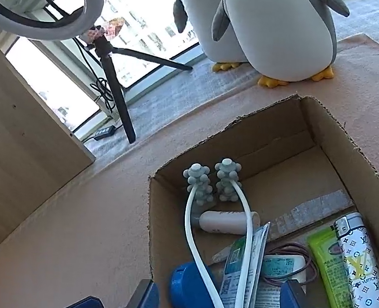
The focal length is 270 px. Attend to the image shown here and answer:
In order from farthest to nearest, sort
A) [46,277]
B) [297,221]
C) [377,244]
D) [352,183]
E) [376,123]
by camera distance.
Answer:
[46,277]
[376,123]
[297,221]
[352,183]
[377,244]

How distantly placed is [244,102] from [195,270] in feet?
0.82

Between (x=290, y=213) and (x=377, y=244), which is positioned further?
(x=290, y=213)

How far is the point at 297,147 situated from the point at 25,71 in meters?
0.59

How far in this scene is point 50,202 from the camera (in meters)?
0.57

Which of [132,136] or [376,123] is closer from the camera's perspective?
[376,123]

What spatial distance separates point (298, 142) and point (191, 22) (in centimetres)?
30.0

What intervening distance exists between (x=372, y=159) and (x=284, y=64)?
0.523 feet

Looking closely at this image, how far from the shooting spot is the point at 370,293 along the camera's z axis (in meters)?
0.12

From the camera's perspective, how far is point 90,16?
1.170ft

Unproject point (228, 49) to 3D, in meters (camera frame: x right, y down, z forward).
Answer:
(0.059, -0.175, 0.425)

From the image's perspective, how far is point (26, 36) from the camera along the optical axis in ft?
1.32

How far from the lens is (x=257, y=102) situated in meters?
0.35

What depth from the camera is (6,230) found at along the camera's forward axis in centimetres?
66.2

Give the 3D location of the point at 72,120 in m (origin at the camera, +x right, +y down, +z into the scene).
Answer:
(-0.306, -0.102, 0.671)

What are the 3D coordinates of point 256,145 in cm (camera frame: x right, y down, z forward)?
(6.3, -0.9, 25.4)

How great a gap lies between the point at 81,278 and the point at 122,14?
19.32 inches

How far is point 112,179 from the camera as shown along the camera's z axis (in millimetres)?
443

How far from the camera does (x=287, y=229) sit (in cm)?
21.1

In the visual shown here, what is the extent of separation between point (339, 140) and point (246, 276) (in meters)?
0.12

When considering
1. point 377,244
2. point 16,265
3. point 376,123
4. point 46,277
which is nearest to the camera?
point 377,244

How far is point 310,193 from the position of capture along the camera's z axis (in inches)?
8.71

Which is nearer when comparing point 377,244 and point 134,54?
point 377,244
